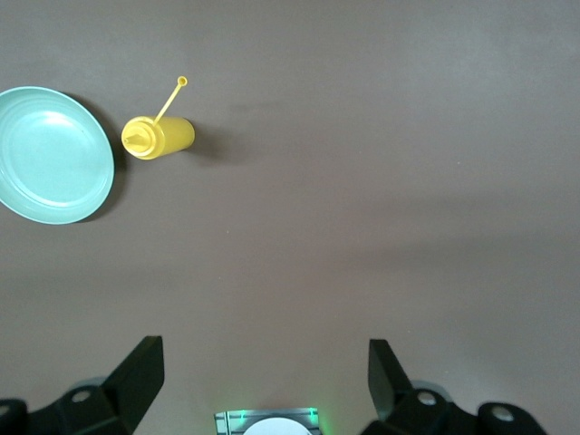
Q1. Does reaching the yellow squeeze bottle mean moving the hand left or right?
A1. left

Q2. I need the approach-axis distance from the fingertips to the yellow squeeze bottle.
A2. 236 mm

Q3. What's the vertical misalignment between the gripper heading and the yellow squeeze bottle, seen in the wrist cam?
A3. 122 mm up

